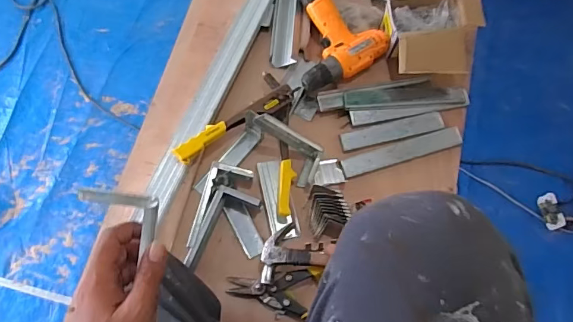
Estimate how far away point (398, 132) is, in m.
0.84
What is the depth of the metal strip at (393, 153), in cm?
82.4
